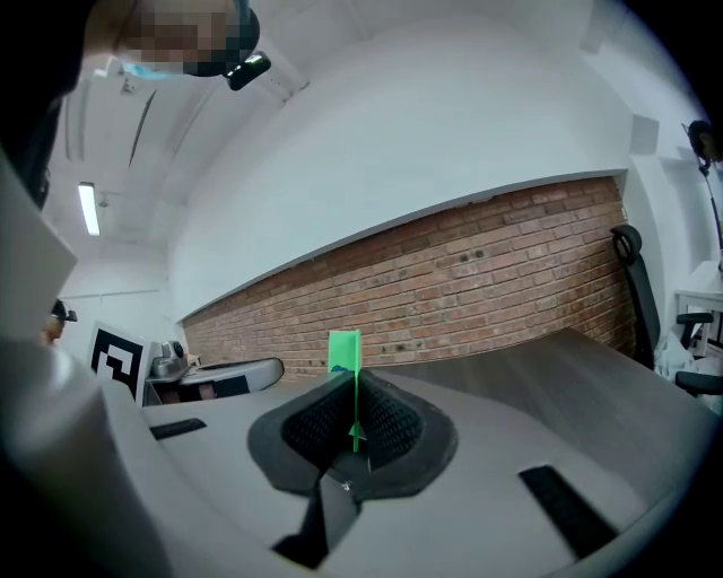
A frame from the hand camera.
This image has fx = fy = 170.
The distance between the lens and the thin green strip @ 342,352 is 4.5 inches.
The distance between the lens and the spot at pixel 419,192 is 24.0 inches.
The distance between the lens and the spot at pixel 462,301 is 27.1 inches.
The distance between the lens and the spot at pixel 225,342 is 61.4 inches.
